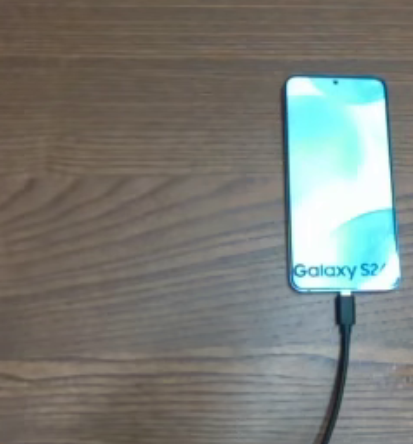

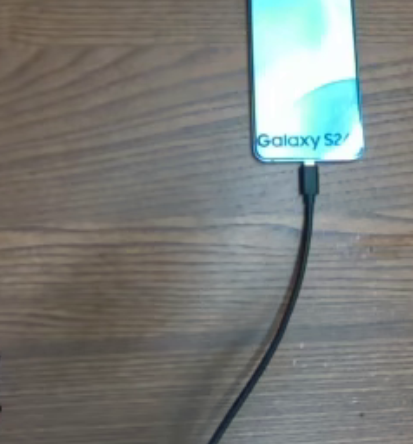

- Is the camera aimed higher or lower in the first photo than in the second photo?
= higher
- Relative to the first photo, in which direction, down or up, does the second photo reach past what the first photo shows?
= down
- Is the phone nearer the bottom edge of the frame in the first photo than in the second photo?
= yes
